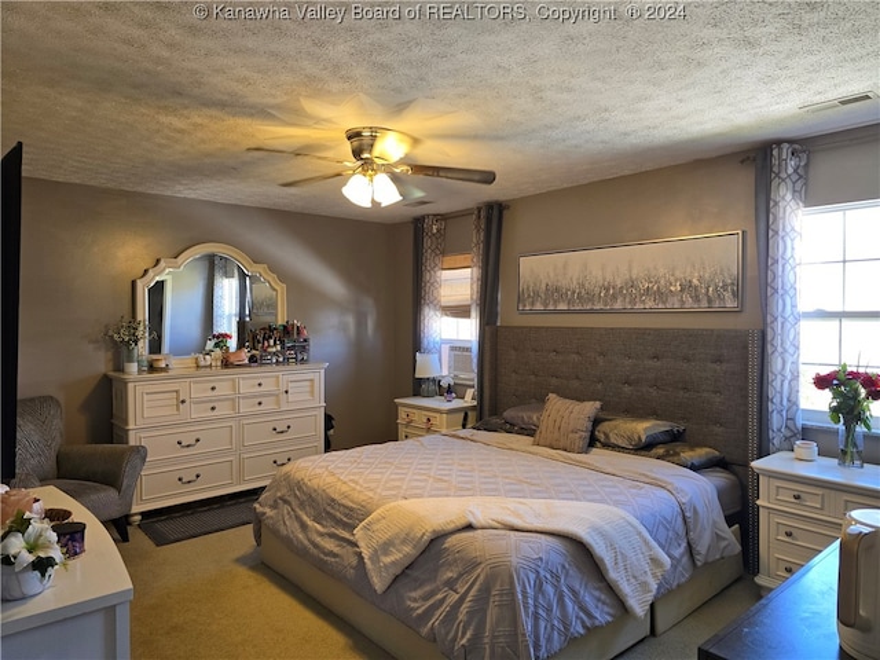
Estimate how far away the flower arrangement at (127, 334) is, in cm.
446.9
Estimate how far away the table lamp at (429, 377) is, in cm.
531.6
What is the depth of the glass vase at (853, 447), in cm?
294.3
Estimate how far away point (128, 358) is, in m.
4.39
